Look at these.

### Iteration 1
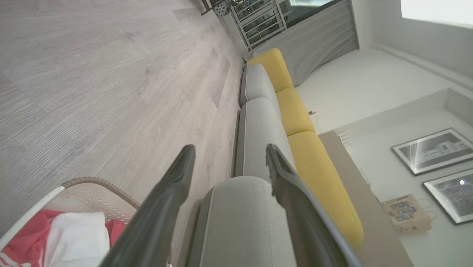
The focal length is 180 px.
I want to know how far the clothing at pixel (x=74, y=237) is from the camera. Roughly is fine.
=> Seen from the camera, the clothing at pixel (x=74, y=237) lies at a depth of 0.3 metres.
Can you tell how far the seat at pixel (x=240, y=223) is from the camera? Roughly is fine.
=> Along the camera's viewing axis, the seat at pixel (x=240, y=223) is 0.6 metres out.

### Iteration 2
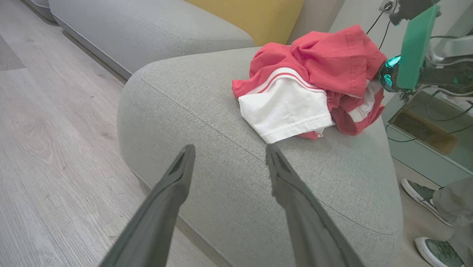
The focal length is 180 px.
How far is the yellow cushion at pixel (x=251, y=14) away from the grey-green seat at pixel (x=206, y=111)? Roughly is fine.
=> A straight line from the yellow cushion at pixel (x=251, y=14) to the grey-green seat at pixel (x=206, y=111) would be 0.9 metres long.
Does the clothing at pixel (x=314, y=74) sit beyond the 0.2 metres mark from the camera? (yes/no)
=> yes
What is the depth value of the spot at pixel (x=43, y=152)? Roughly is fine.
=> From the lens, the spot at pixel (x=43, y=152) is about 0.5 metres away.
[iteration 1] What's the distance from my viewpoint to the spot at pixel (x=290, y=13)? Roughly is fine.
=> Along the camera's viewing axis, the spot at pixel (x=290, y=13) is 3.4 metres out.
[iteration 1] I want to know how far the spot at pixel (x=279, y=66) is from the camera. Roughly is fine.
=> The z-distance from the camera to the spot at pixel (x=279, y=66) is 2.8 metres.
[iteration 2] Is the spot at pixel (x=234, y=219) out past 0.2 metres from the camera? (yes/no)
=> yes
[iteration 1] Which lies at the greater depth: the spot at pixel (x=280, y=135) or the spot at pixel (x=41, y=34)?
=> Between the spot at pixel (x=280, y=135) and the spot at pixel (x=41, y=34), the one lying at greater depth is the spot at pixel (x=280, y=135).
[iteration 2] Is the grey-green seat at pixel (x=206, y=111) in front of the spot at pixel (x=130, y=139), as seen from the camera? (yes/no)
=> yes
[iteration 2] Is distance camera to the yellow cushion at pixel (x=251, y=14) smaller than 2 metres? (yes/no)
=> yes
